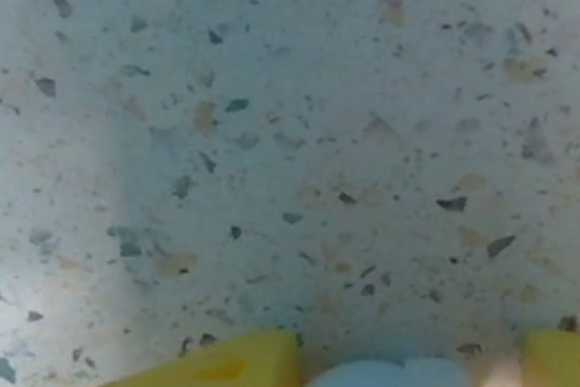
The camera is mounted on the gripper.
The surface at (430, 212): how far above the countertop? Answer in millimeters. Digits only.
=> 0
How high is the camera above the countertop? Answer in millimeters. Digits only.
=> 78
